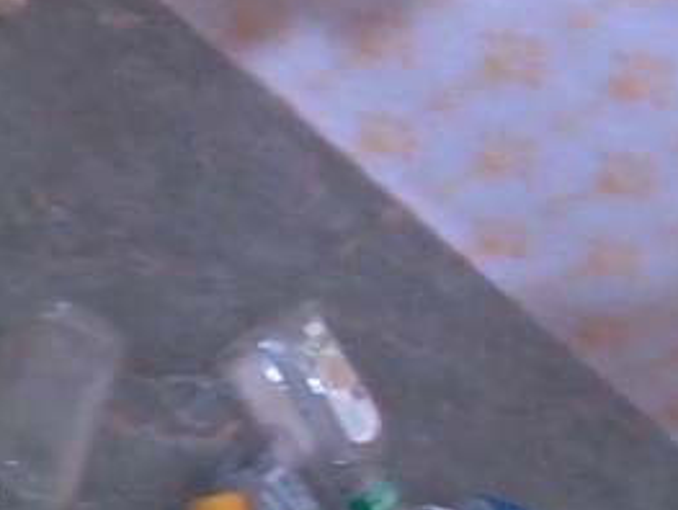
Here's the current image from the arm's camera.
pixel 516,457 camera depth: 828 millimetres
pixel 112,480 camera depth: 550 millimetres
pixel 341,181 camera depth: 802 millimetres
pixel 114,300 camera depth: 595 millimetres
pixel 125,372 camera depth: 581 millimetres
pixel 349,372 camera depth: 628 millimetres
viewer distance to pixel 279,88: 783 millimetres
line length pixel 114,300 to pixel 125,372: 44 millimetres
